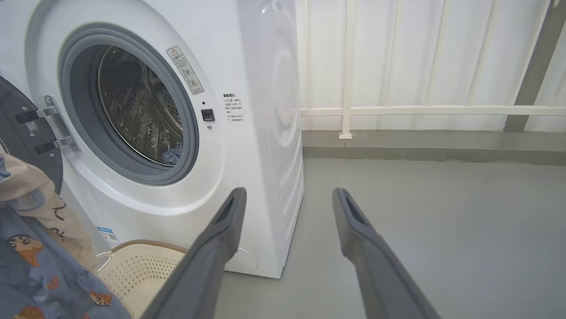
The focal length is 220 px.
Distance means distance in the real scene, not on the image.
What's the spatial distance between the spot at (249,305) and the spot at (368,12)? -> around 116.2 cm
What's the spatial distance between the spot at (87,22) and the spot at (219,34)? -> around 25.1 cm
What's the spatial distance between the spot at (387,158) and the spot at (168,126)? -> around 93.2 cm
Given 80 cm, is the spot at (249,305) nearer the camera than that? -> yes
How far back from the lens is the spot at (248,104)? -> around 34.5 cm
distance from camera to the spot at (387,158)? -> around 104.1 cm
